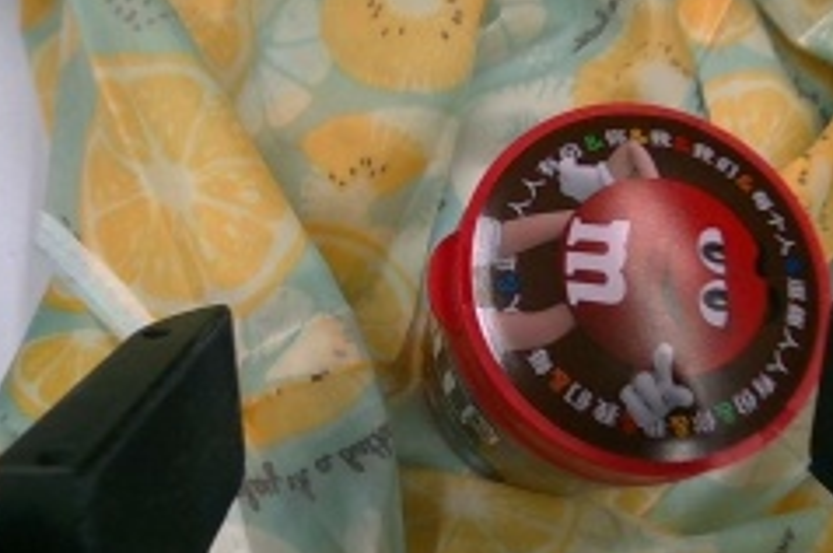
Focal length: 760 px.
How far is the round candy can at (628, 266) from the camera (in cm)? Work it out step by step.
Actual span ≈ 6.4 cm
Edges: (628, 106), (628, 484)
Apparent span = 484 - 106 = 378 px
Distance = focal length * actual span / apparent span = 760 * 6.4 / 378 = 12.9 cm
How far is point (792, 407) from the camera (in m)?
0.121
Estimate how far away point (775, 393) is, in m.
0.120
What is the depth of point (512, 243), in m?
0.122
